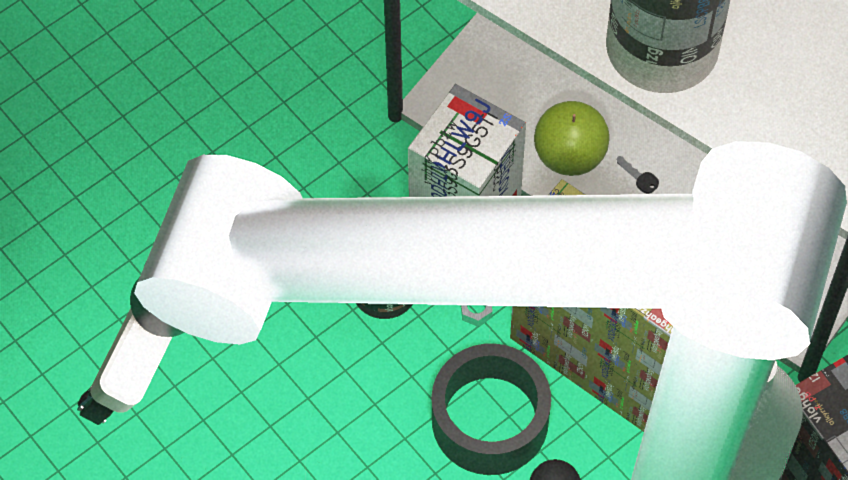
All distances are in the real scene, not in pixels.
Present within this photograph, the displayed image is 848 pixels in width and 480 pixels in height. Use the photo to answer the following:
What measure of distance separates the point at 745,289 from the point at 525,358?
0.77 m

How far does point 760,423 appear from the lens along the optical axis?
1.63 meters

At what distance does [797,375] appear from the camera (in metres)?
1.94

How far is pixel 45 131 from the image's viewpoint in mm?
2048

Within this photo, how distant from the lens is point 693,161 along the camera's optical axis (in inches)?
79.41

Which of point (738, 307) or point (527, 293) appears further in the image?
point (527, 293)

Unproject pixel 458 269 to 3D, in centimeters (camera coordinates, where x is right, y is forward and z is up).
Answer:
(1.9, 124.1, -1.6)

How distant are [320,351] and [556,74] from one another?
336 millimetres

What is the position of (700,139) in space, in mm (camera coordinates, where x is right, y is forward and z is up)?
(209, 1740, 76)

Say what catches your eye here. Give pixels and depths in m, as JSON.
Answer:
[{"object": "key", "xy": [640, 178], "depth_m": 2.006}]

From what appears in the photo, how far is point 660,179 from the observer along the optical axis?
2009 millimetres

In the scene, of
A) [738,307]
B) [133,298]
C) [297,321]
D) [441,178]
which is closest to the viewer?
[738,307]

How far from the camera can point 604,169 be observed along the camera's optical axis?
201.4cm

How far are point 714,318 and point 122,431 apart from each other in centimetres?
85.9

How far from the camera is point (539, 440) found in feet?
6.18

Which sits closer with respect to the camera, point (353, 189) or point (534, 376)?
point (534, 376)

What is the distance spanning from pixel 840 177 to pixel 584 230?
0.57 meters

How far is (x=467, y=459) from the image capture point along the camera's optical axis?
187.9 cm
